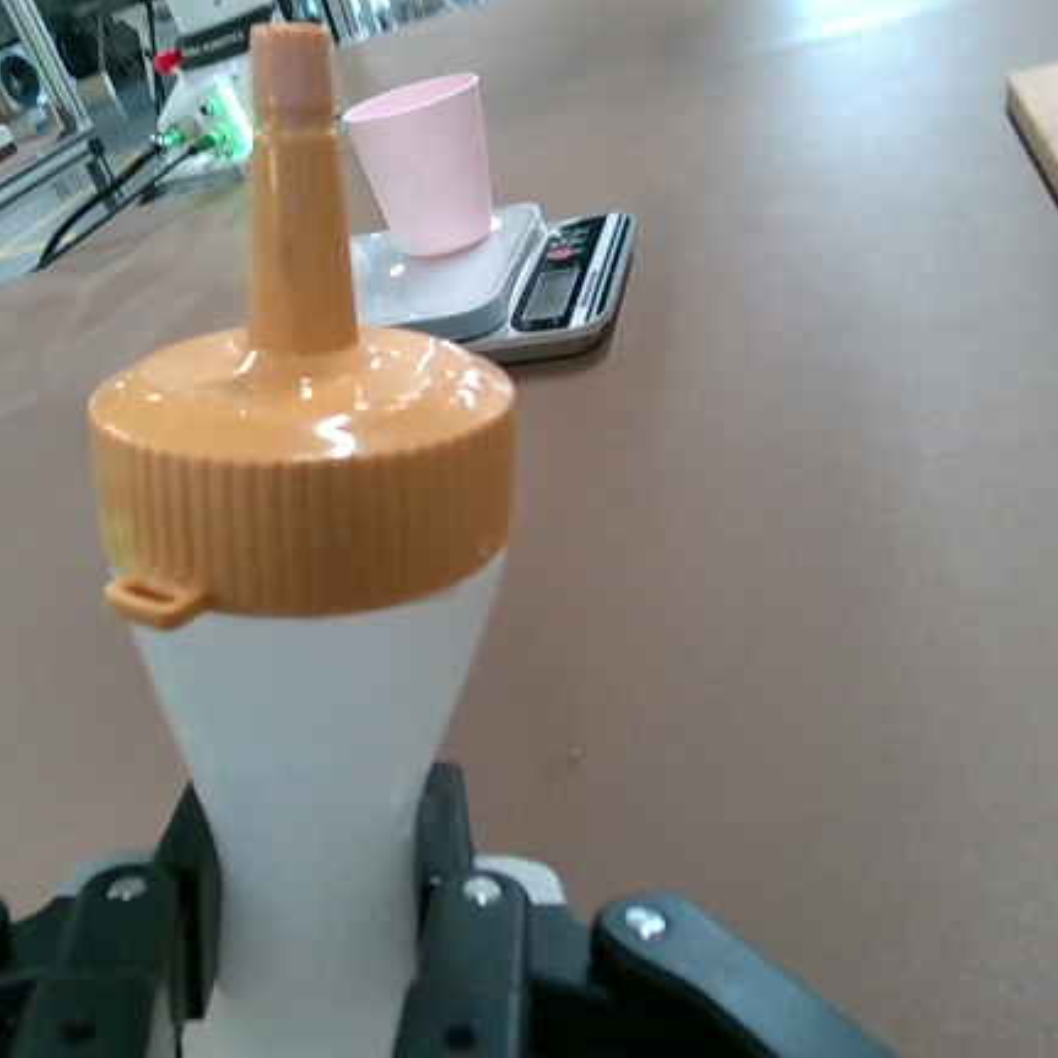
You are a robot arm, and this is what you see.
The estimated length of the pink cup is 100 millimetres.
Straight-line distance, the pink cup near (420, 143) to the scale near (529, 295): 97 millimetres.
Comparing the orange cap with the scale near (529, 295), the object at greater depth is the scale.
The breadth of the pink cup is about 63 millimetres.
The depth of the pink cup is 492 millimetres.
